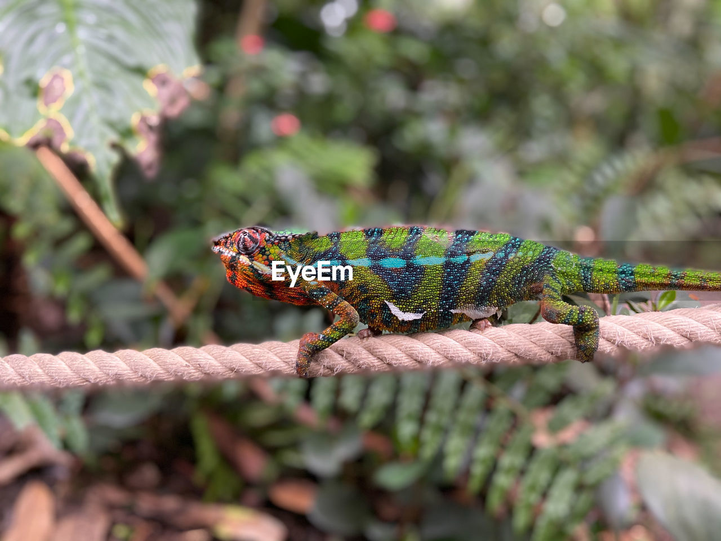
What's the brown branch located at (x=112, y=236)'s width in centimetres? 1.7
